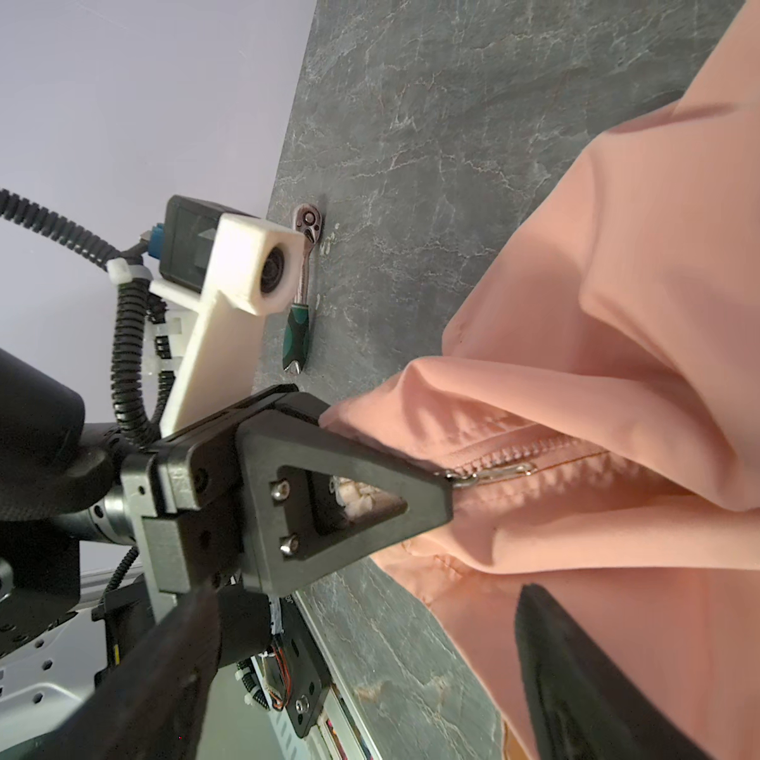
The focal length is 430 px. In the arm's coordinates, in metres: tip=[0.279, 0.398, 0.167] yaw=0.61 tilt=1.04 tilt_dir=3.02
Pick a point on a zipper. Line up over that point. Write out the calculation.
Zipper: pixel (522, 455)
Spot straight below the gripper: (552, 548)
Error right in the image ≈ -0.004 m
Error up in the image ≈ 0.029 m
Image right, in the arm's axes = (cos(yaw), sin(yaw)) = (cos(0.61), sin(0.61)) = (0.820, 0.573)
Image up, in the arm's axes = (-sin(yaw), cos(yaw)) = (-0.573, 0.820)
Move = error right × image right + error up × image up = -0.004 × (0.820, 0.573) + 0.029 × (-0.573, 0.820) = (-0.020, 0.021) m
Goal = tip + move = (0.279, 0.398) + (-0.020, 0.021) = (0.259, 0.419) m
Distance to move = √((-0.020)² + 0.021²) = 0.029 m
Lined up before moving (within 0.02 m)? 0.029 ≥ 0.02, so no
